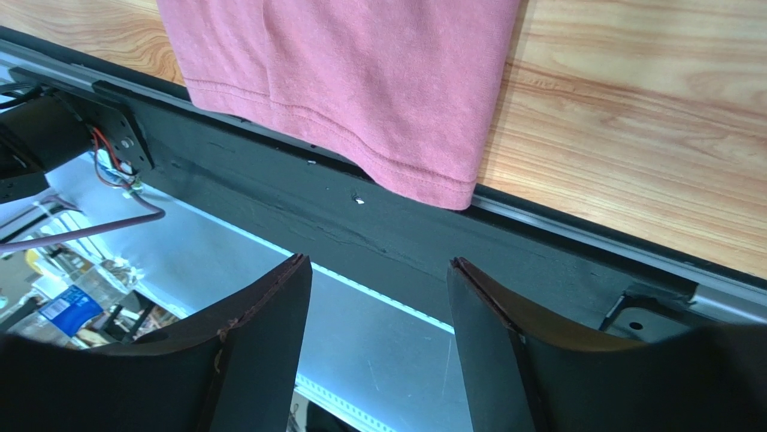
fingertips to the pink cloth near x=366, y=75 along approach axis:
94 mm
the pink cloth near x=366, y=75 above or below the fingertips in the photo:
above
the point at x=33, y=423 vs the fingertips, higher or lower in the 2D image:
lower
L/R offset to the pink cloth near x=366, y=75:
left 6 mm
